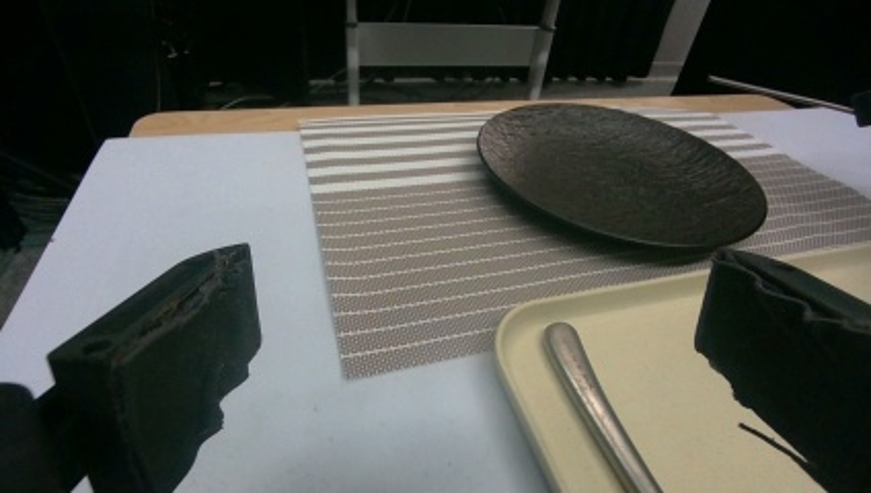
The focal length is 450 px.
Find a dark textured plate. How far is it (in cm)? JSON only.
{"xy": [621, 171], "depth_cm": 35.1}
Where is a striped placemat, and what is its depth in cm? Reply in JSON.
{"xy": [411, 247], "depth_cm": 26.9}
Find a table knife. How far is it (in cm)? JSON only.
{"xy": [596, 401], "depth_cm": 19.0}
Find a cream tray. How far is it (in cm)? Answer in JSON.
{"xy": [658, 339], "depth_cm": 22.6}
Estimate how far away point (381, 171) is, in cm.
33.6
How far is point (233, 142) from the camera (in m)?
0.352
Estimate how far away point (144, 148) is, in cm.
33.2
